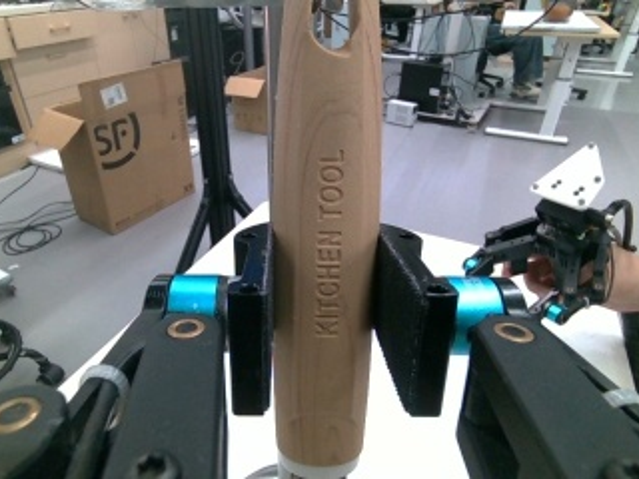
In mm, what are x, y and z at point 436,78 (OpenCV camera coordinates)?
(808, -1124, 3103)

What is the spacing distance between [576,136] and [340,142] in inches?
140.19

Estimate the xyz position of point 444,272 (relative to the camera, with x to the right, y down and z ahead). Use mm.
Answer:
(187, 50, 676)

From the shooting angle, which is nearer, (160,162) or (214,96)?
(214,96)

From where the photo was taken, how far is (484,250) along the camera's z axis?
0.47 meters

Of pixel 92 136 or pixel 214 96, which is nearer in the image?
pixel 214 96

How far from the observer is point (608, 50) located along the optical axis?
15.631ft

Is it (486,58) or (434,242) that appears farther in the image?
(486,58)

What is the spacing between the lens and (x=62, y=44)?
7.756 feet

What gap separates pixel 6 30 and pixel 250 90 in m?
1.34

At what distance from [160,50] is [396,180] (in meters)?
1.96

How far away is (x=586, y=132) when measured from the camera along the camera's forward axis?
320.2 cm

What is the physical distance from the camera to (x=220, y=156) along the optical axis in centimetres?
145.4

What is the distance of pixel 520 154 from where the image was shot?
9.149 feet

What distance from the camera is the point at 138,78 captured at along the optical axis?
169.1cm

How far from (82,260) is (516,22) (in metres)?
2.93

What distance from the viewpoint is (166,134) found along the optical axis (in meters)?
1.92

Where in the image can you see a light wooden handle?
(324, 248)
